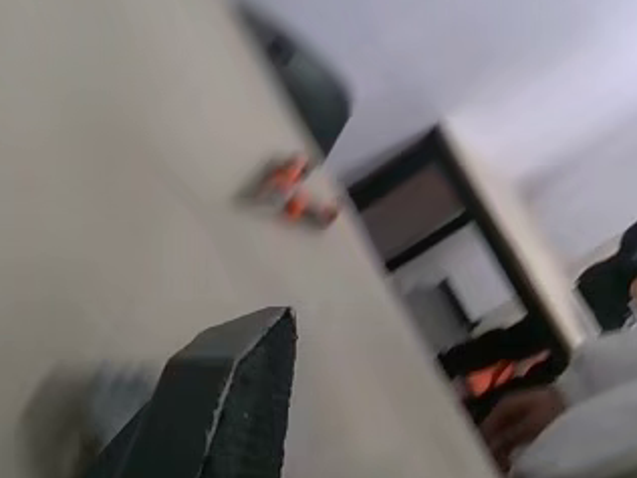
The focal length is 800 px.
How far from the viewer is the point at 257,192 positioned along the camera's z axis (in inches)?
22.47

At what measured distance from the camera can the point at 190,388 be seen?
0.076 meters

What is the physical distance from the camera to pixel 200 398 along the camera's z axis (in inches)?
2.93

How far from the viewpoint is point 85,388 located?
28.9cm

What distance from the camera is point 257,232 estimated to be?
0.533 m

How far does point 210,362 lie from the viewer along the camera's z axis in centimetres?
8.0

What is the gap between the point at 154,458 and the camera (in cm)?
6.9
